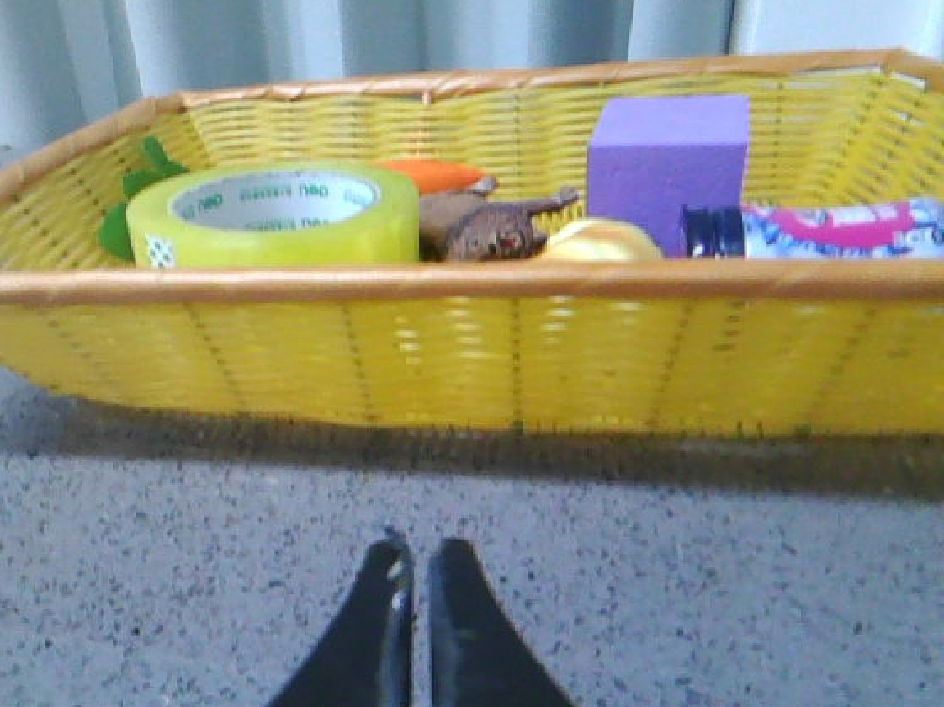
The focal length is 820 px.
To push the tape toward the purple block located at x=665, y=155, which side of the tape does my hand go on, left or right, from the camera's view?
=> Left
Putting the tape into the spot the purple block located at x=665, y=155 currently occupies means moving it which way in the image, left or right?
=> Right
